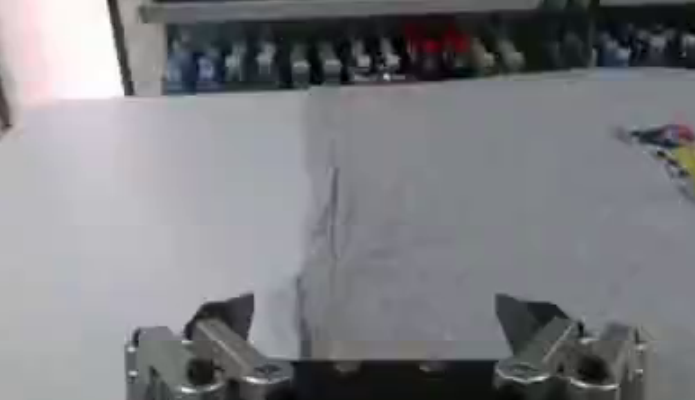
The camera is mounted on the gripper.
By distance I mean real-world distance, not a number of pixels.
point-to-point distance point (604, 204)–point (139, 107):
0.420m
point (690, 231) depth estimate:
0.377m
deeper of point (415, 274) and point (604, 204):
point (604, 204)
deeper of point (139, 107) and point (18, 15):
point (18, 15)
